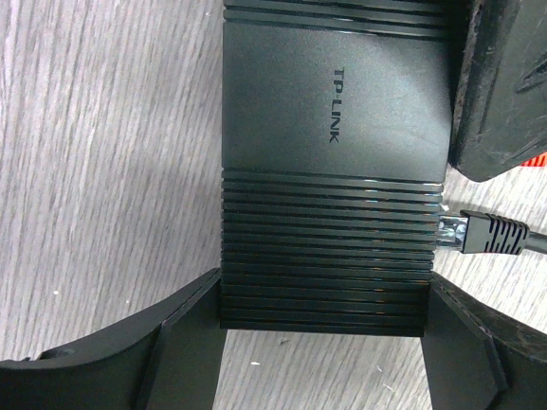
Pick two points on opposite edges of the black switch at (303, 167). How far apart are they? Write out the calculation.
Physical span ≈ 6.3 cm
Endpoints: (223, 167), (446, 169)
Span in pixels = √((446 − 223)² + (169 − 167)²) = 223 px
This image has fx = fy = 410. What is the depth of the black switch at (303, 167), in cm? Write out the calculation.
Distance = focal length × physical span ÷ span in pixels = 410 × 6.3 ÷ 223 = 11.6 cm
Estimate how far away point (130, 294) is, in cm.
15.2
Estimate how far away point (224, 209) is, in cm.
11.8
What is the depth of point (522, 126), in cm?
10.6
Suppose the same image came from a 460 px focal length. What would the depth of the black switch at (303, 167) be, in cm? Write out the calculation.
Distance = focal length × physical span ÷ span in pixels = 460 × 6.3 ÷ 223 = 13.0 cm
